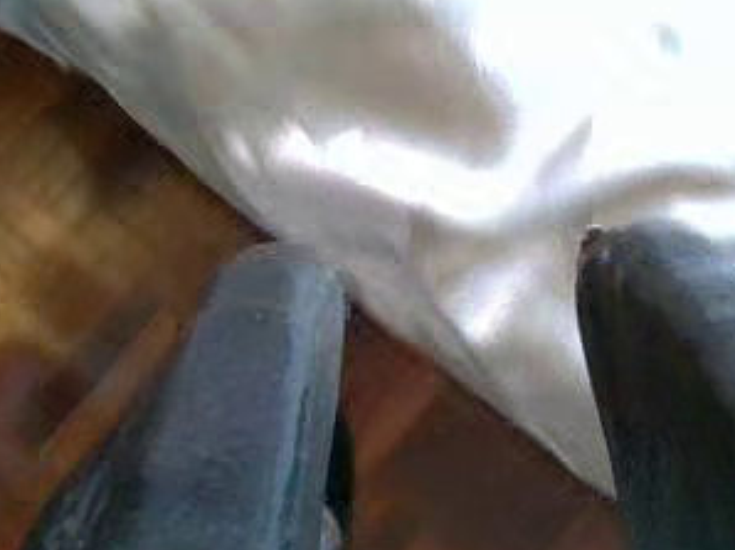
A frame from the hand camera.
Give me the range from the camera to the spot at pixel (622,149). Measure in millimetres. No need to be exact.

259 millimetres.

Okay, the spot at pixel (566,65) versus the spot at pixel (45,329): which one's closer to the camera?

The spot at pixel (566,65).

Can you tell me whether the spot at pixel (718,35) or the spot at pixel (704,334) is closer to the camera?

The spot at pixel (704,334).

